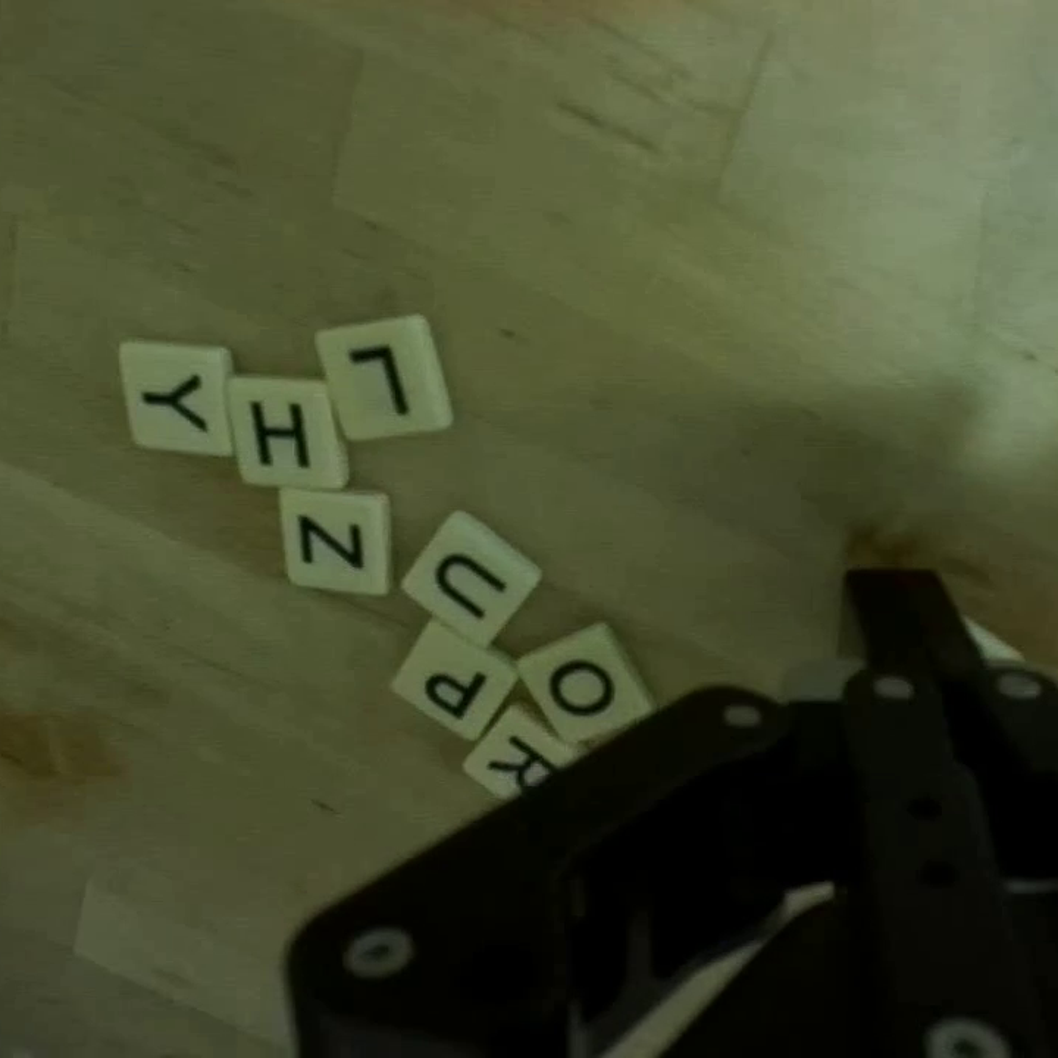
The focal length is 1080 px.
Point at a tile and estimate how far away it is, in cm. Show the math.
Pixel: (379, 357)
Edge pixels: (372, 322), (397, 436)
Size in the image = sqrt((397 - 372)**2 + (436 - 322)**2) = 117 px
Actual size ~ 1.8 cm
Depth = focal length * actual size / size in the image = 1080 * 1.8 / 117 = 16.6 cm
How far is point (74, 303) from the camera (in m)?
0.184
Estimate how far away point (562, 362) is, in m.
0.172
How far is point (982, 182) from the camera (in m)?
0.150
